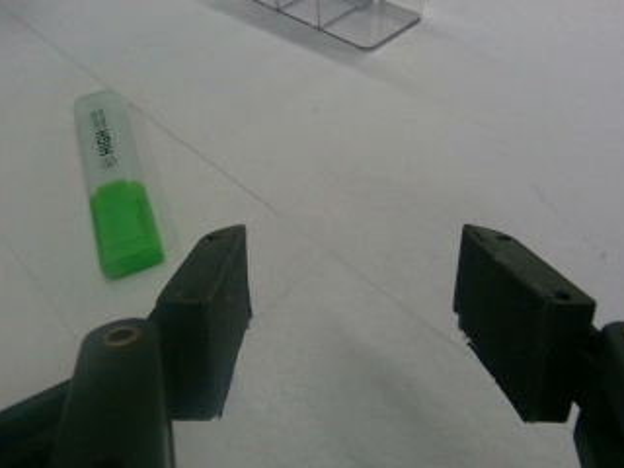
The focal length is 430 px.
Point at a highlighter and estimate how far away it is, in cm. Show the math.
Pixel: (116, 182)
Edges: (86, 189), (143, 179)
Size in the image = √((143 - 86)² + (189 - 179)²) = 58 px
Real size ≈ 2.5 cm
Distance from the camera = focal length × real size / size in the image = 430 × 2.5 / 58 = 18.5 cm
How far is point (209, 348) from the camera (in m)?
0.072
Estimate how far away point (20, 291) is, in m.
0.173
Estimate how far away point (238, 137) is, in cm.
22.1
